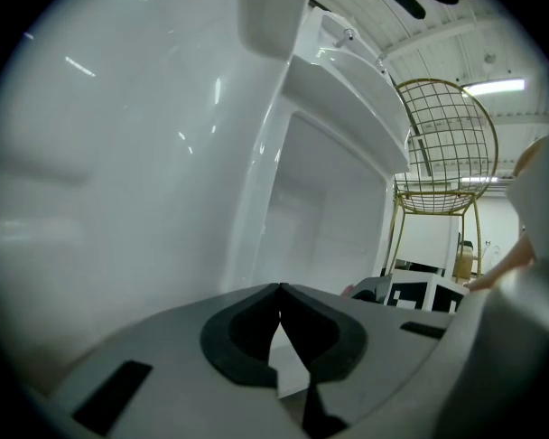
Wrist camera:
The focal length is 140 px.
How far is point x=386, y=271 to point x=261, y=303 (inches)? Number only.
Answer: 46.4
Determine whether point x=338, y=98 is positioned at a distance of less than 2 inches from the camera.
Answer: No.
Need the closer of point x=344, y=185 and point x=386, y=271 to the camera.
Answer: point x=344, y=185
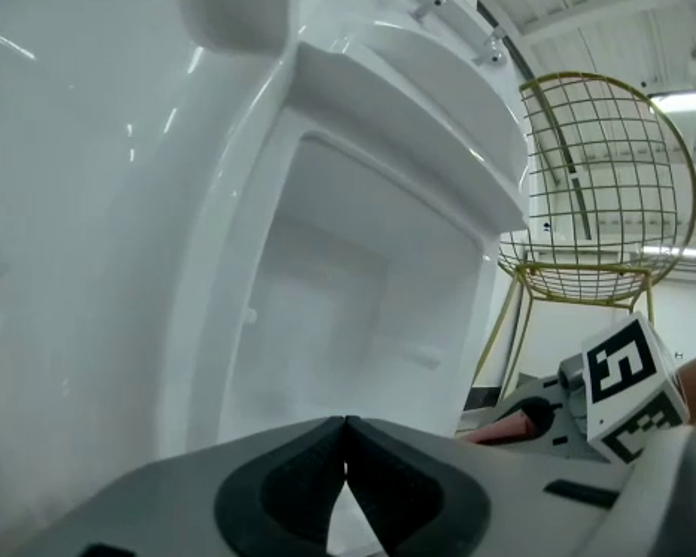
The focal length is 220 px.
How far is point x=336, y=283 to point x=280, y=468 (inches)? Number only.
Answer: 11.4
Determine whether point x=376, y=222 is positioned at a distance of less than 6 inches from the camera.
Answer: No.
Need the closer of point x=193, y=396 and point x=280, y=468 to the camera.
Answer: point x=280, y=468
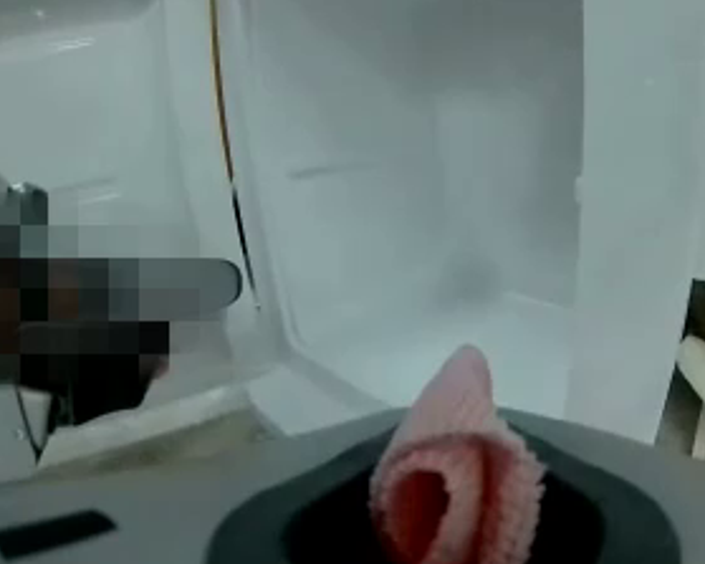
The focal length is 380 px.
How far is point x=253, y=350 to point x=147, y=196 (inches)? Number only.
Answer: 5.8
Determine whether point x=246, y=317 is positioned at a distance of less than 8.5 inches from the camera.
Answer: No.
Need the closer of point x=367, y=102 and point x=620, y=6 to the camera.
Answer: point x=620, y=6
